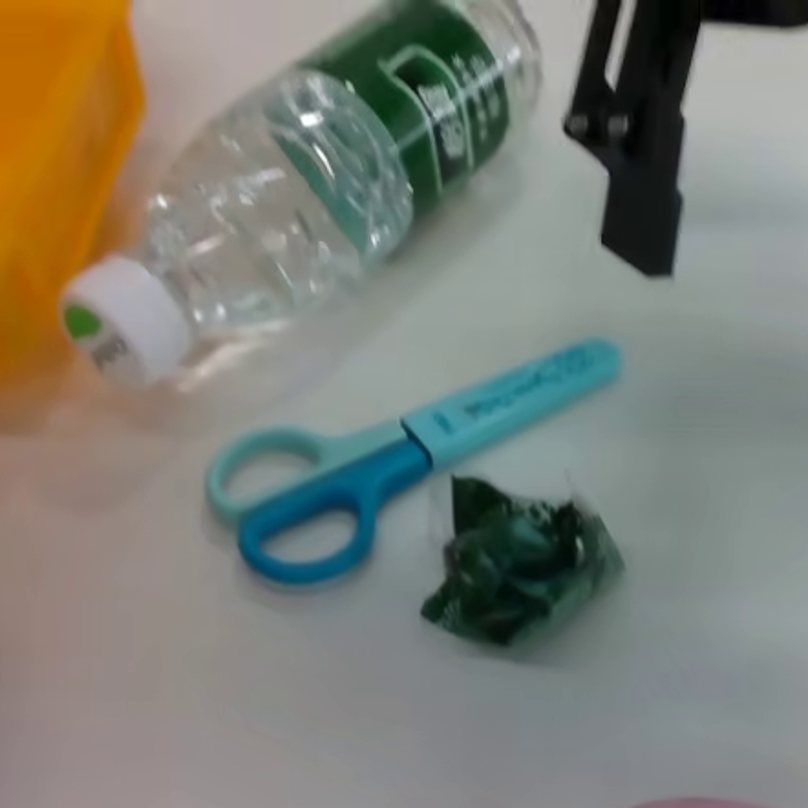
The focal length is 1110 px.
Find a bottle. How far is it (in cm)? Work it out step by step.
Position in the image: (308, 181)
Endpoints: (240, 101), (368, 270)
Size in pixels = sqrt((368 - 240)^2 + (270 - 101)^2) = 212 px
True size ≈ 5.9 cm
Distance = focal length * true size / size in pixels = 1110 * 5.9 / 212 = 30.9 cm
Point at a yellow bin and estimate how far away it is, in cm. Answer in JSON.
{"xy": [41, 117], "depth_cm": 30.1}
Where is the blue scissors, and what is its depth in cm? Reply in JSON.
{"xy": [373, 465], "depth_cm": 29.2}
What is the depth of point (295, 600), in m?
0.274
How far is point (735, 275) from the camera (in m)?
0.355
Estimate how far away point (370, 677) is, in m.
0.260
